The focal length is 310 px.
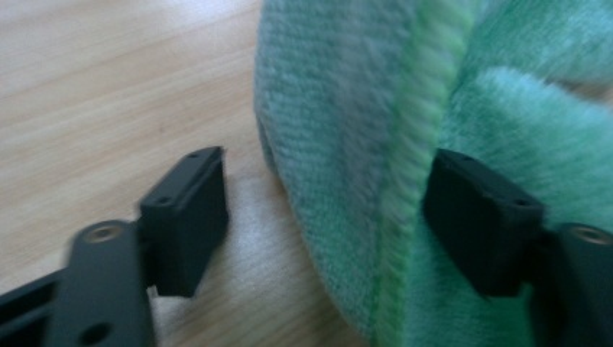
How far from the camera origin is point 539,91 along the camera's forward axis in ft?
0.400

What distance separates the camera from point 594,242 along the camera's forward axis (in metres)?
0.063

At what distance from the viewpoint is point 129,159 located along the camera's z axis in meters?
0.111

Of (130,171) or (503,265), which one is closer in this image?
(503,265)

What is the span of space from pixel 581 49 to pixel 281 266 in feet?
0.516

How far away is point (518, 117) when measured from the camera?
0.112 m

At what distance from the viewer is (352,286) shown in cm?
8.0

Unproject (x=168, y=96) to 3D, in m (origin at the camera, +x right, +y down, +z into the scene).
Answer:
(-0.054, -0.030, 0.123)

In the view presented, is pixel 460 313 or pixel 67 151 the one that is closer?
pixel 460 313

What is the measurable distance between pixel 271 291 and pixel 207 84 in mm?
83

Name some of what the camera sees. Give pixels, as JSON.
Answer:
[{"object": "cloth", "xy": [404, 145]}]

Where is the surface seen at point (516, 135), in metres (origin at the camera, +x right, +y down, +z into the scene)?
(0.074, -0.014, 0.110)

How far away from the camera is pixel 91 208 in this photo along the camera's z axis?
0.104 metres

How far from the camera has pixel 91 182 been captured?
4.21 inches

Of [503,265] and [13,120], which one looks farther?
[13,120]

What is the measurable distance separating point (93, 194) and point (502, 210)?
121 millimetres

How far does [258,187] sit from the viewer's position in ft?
0.367

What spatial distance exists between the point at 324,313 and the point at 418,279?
0.031 metres
